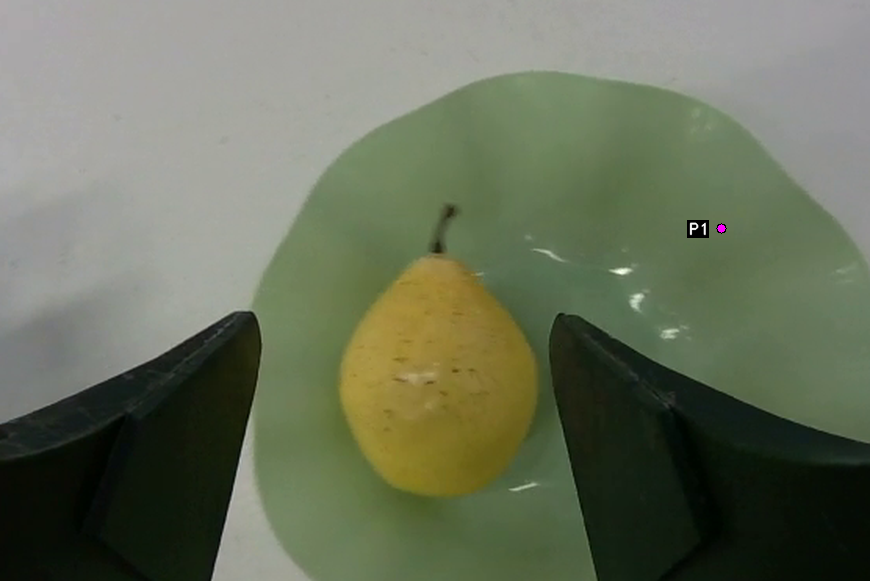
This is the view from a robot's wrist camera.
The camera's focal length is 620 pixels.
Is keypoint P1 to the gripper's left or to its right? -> right
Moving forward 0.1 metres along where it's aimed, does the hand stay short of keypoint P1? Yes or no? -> no
